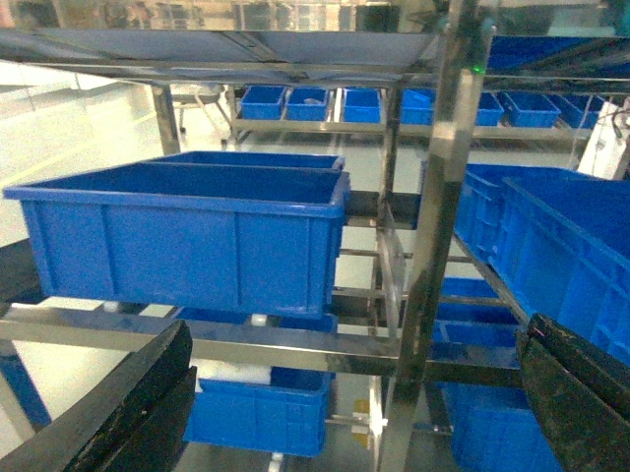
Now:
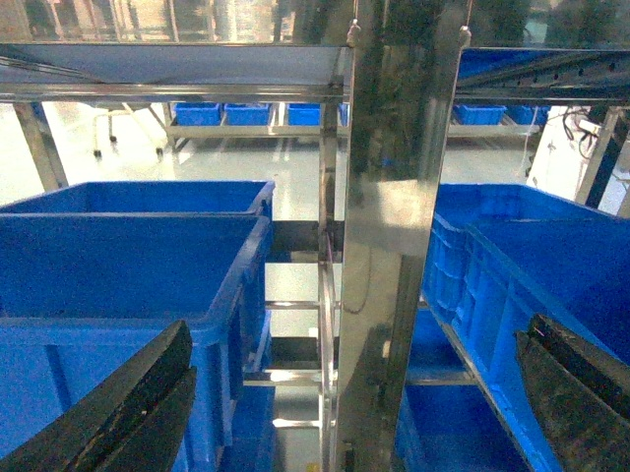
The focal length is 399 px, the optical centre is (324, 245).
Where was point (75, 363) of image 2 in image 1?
[247, 227]
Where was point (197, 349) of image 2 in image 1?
[323, 219]
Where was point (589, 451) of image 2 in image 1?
on the gripper
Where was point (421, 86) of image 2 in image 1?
[474, 46]
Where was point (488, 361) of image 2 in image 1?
[514, 276]
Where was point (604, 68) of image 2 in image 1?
[598, 51]
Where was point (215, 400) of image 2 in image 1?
[325, 265]
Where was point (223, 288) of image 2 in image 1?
[333, 195]
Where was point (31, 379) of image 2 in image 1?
[219, 236]
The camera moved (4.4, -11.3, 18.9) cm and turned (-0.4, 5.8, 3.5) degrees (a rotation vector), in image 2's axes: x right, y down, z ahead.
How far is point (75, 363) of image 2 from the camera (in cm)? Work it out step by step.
In image 1: (247, 227)
Lens distortion: small
Corrected for the turn = (247, 227) rotated by (0.4, -5.8, -3.5) degrees = (203, 230)
Shift in y = 230 - 363 = -133 px
Pixels from centre = 230 - 245 = -15 px
Depth = (focal length · move down - pixels from centre · move ahead) / shift = (399 · (-11.3) - (-15) · 18.9) / (-133) = (-4508.7 - (-283.5)) / (-133) = -4225.2 / (-133) = 31.8 cm
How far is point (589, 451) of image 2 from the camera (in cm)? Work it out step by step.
In image 1: it moves with the camera, so can't triangulate
Depth ≈ 8.1 cm
